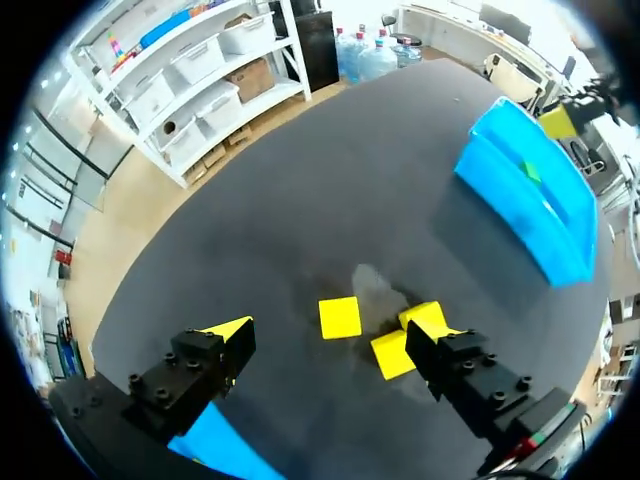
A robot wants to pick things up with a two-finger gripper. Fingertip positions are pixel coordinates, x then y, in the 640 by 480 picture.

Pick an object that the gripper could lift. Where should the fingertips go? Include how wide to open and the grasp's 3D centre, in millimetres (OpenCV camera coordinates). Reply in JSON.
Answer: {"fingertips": [[311, 320], [370, 313]], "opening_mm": 52, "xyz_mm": [10, 64, 177]}

